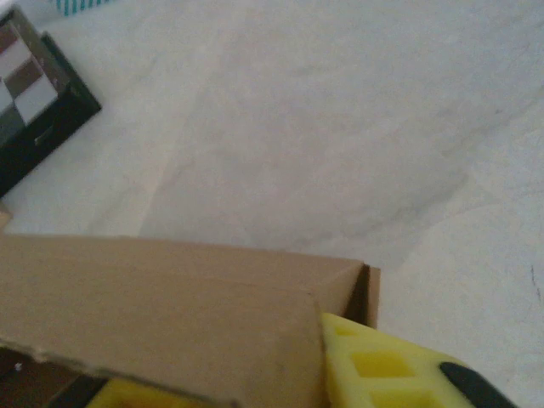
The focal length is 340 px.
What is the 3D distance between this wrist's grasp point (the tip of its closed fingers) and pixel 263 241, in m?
0.160

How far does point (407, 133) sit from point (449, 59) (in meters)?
0.072

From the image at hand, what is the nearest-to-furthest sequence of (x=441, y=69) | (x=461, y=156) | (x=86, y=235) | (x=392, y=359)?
1. (x=392, y=359)
2. (x=461, y=156)
3. (x=441, y=69)
4. (x=86, y=235)

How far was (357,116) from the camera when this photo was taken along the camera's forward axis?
266mm

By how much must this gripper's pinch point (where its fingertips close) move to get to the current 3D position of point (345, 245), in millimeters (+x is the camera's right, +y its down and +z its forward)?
(53, -7, 143)

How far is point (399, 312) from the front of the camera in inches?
8.35

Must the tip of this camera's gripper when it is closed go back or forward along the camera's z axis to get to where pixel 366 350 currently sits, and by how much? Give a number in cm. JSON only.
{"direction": "back", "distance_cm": 2.2}

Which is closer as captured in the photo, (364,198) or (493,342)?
(493,342)

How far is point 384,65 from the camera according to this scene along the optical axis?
0.904 feet

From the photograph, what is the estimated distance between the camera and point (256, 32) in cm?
32.7

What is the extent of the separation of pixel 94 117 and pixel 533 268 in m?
0.397

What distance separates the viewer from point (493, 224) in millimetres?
214

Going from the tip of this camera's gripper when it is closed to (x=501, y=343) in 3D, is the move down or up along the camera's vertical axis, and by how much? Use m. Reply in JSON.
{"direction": "down", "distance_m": 0.046}

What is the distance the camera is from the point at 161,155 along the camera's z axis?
30.8 cm

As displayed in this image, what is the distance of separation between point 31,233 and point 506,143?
41.1 centimetres

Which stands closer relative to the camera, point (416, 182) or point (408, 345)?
point (408, 345)

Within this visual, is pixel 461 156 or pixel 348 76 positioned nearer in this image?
pixel 461 156

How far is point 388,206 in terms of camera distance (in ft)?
0.775

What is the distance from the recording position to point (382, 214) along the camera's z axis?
236mm

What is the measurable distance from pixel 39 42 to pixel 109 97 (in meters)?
0.095

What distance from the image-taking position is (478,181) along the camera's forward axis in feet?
0.739

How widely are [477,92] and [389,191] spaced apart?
0.101 metres

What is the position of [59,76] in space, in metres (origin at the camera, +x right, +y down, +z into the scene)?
(-0.204, -0.127, 0.324)

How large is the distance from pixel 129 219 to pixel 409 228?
0.228 metres

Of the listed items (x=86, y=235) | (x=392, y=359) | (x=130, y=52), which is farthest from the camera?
(x=130, y=52)

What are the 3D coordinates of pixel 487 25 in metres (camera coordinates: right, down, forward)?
(0.174, -0.143, 0.262)

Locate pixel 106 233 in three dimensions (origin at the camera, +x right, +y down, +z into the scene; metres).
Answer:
(-0.144, 0.025, 0.296)
